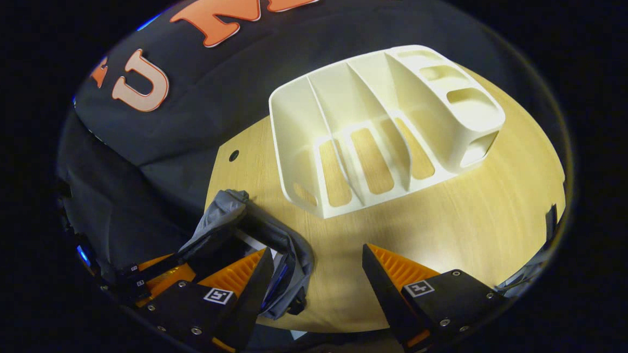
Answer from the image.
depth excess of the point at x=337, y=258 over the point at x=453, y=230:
7.0 cm.
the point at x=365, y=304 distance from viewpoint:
18.3 cm.
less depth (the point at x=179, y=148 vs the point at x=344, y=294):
The point at x=344, y=294.
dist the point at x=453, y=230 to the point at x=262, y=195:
39.4 cm.
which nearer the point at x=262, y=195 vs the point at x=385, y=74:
The point at x=385, y=74.
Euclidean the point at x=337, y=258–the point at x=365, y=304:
10.2 cm.
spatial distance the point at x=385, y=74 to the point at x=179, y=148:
79.3 cm.
